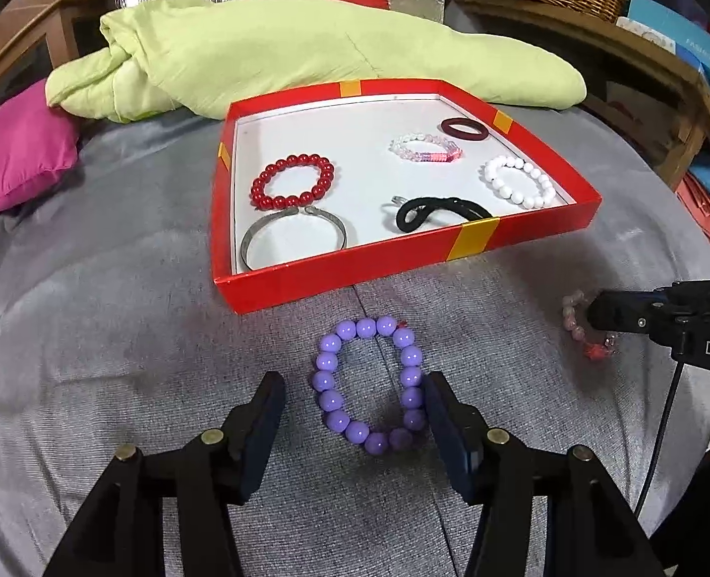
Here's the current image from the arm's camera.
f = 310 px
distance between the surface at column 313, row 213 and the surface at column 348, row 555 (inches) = 7
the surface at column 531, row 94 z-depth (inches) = 14
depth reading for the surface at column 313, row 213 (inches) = 7
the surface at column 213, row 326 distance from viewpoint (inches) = 6
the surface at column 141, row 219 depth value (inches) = 8
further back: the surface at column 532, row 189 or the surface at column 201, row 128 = surface at column 201, row 128
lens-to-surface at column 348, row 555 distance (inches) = 3
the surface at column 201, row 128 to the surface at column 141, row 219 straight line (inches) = 8
